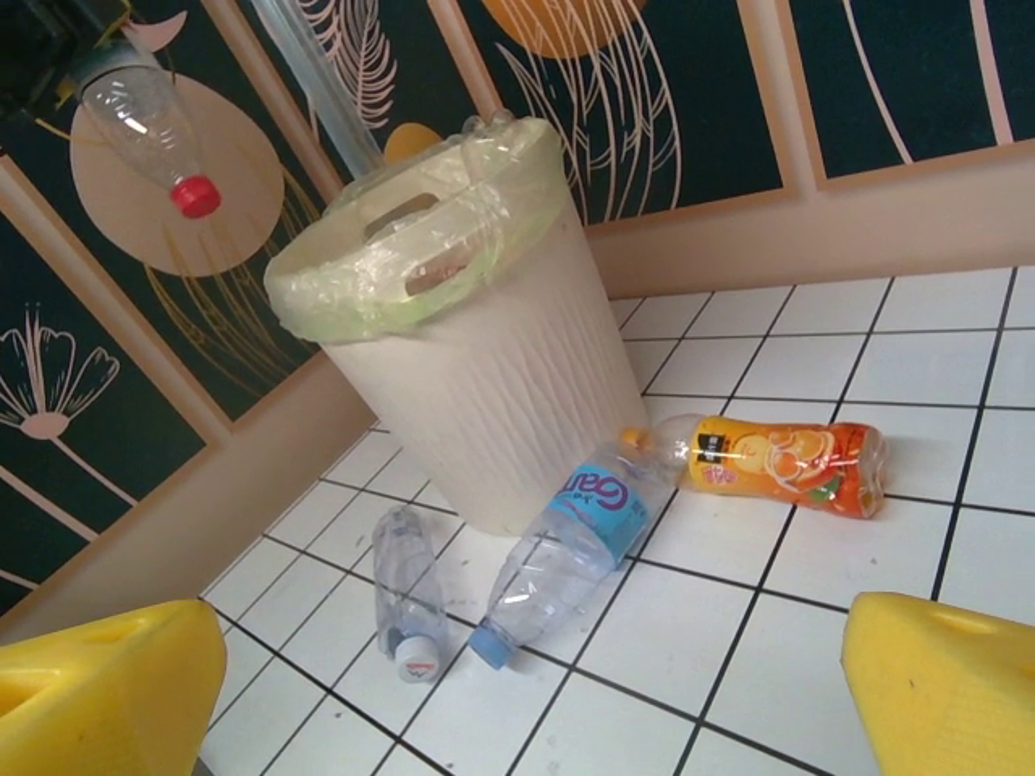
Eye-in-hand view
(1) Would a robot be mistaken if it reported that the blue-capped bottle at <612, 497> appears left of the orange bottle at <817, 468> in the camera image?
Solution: no
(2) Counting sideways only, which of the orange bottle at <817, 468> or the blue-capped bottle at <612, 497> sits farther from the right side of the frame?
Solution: the blue-capped bottle
